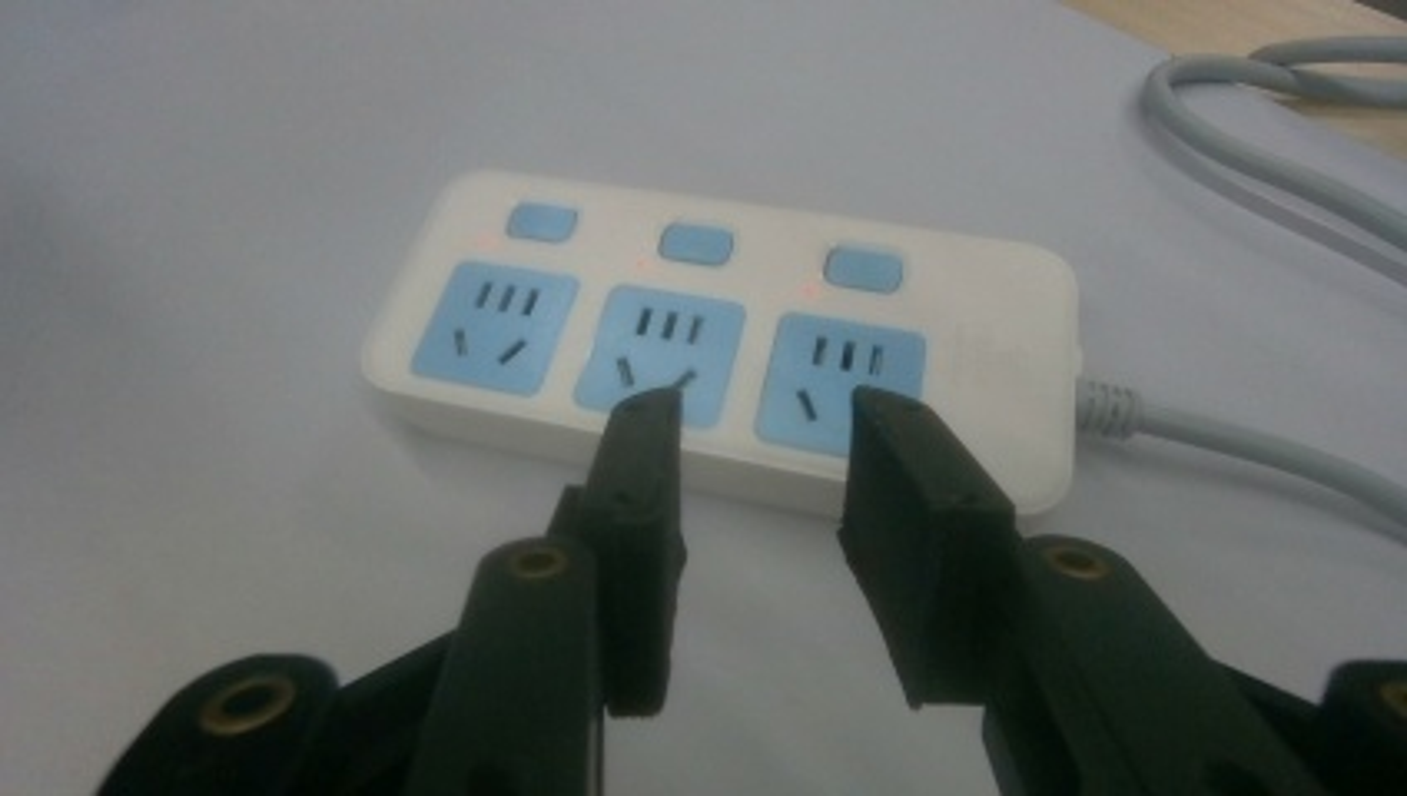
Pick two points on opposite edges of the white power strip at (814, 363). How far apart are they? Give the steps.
Actual span ≈ 16.5 cm
Endpoints: (391, 300), (1074, 402)
Apparent span = √((1074 − 391)² + (402 − 300)²) = 691 px
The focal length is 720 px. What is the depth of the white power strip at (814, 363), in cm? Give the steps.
Depth = focal length × actual span ÷ apparent span = 720 × 16.5 ÷ 691 = 17.2 cm
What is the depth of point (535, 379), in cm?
16.9
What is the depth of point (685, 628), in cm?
17.1
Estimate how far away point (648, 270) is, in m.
0.181
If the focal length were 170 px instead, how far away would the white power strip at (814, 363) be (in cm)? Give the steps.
Depth = focal length × actual span ÷ apparent span = 170 × 16.5 ÷ 691 = 4.1 cm
